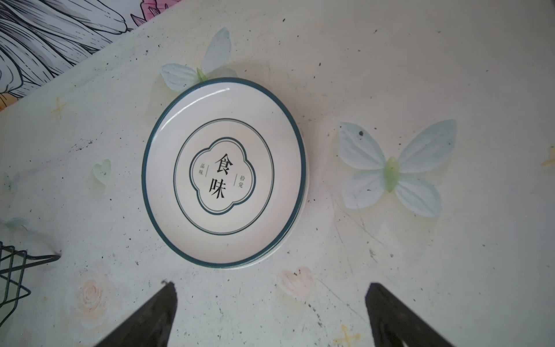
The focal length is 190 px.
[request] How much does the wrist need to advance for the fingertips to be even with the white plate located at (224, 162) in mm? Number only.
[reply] 136
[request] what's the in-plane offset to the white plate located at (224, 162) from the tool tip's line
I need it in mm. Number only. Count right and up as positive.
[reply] [-49, 12]
